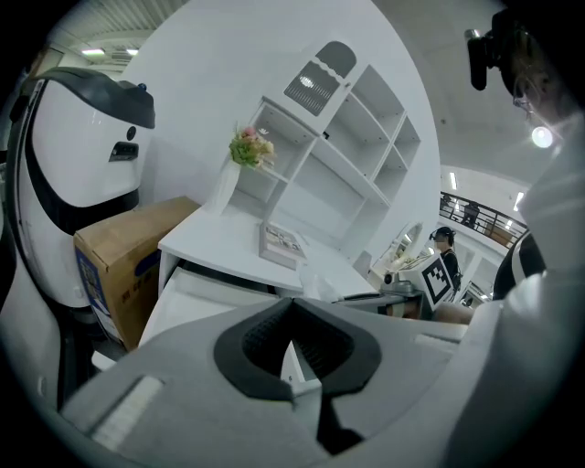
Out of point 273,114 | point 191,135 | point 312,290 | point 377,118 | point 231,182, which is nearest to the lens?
point 312,290

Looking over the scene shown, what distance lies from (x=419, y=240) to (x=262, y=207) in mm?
2304

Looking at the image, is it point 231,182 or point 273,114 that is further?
point 273,114

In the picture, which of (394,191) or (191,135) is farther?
(394,191)

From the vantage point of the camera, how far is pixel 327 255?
88.2cm

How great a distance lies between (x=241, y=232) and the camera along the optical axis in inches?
19.45

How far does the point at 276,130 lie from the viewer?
0.685 metres

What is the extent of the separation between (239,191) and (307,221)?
520 millimetres

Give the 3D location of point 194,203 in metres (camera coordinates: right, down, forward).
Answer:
(-0.566, -0.170, 0.686)

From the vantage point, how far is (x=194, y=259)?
259mm

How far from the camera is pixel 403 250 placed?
1768 mm

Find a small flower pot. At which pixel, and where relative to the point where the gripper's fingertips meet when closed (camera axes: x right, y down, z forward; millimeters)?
(253, 147), offset (-143, -349, 313)

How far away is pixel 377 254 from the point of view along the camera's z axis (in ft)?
4.921

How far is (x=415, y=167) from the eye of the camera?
1146mm

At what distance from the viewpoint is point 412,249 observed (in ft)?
5.584

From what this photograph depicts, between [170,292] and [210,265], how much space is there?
157 millimetres

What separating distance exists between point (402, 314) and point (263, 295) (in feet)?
1.321

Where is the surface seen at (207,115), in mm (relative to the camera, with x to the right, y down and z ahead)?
(-495, -680, 575)
